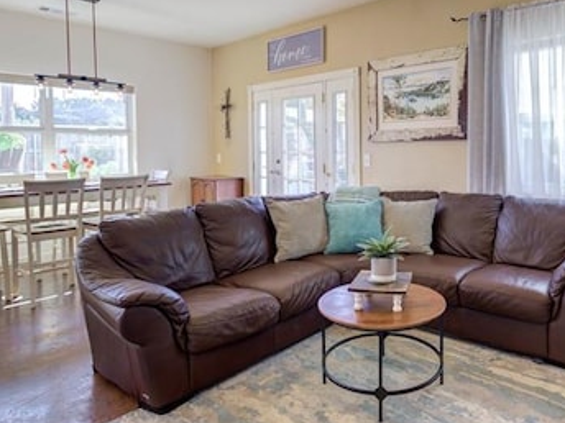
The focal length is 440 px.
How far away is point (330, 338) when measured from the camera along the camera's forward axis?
2985mm

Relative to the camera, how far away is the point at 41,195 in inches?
156

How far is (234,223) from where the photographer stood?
3231mm

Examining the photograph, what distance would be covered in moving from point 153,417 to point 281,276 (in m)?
0.99

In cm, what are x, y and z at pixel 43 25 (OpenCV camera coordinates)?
(-254, -209, 529)

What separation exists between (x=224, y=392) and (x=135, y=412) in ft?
1.30

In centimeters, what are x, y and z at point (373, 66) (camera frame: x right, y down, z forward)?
(92, -146, 416)

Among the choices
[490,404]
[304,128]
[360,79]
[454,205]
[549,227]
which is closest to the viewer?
[490,404]

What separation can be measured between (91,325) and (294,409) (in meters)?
1.23

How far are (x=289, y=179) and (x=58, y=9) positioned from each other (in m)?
2.99

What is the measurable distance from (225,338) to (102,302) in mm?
599

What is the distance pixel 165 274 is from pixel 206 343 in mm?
615

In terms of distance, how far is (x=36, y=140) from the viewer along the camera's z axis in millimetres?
5479

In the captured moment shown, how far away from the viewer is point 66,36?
213 inches

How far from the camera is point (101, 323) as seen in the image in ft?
8.52

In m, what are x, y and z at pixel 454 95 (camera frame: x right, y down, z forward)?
(1.51, -1.02, 3.53)

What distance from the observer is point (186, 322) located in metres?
2.34

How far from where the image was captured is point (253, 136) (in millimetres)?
5932

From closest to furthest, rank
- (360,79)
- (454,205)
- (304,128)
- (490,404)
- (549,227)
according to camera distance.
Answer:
(490,404)
(549,227)
(454,205)
(360,79)
(304,128)

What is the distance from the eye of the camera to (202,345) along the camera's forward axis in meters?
2.37

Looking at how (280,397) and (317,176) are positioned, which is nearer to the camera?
(280,397)

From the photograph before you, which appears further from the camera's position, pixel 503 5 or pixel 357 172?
pixel 357 172

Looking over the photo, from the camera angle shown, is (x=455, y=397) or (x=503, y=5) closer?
(x=455, y=397)
